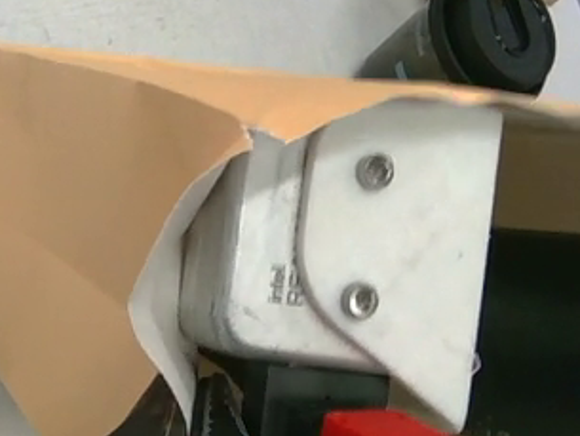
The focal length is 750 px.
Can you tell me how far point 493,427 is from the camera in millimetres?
180

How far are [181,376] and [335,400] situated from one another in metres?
0.027

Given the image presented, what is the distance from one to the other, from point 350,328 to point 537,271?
0.080 meters

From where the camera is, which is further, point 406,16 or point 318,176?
point 406,16

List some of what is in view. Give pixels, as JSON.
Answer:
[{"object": "paper bag", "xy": [54, 235]}]

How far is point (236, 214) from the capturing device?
0.114m

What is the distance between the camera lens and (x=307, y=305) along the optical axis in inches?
4.48

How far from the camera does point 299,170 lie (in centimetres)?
11.6

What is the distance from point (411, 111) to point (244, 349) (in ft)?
0.147

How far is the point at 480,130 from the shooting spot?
12.4 centimetres

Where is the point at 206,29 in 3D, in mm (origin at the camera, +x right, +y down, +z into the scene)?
(-51, -112, 458)

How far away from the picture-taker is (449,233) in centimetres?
12.0

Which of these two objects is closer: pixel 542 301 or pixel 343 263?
pixel 343 263

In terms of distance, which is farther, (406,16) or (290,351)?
(406,16)

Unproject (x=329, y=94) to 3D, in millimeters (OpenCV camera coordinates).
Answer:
(6, -19, 120)

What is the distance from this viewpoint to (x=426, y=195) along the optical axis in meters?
0.120

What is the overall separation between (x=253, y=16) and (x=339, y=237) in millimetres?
391

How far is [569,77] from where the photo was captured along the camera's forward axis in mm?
672
